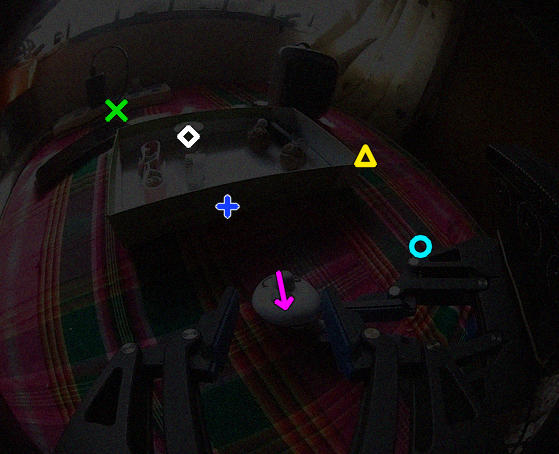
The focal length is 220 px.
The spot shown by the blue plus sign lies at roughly 6.3 inches from the camera.
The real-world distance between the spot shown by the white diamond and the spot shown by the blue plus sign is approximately 4.1 inches.
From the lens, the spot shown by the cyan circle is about 8.2 inches away.
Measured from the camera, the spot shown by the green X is 10.2 inches away.
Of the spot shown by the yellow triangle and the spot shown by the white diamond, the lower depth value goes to the spot shown by the white diamond.
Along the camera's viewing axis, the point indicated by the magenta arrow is 4.3 inches out.
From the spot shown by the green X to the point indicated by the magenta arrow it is 17.1 inches.
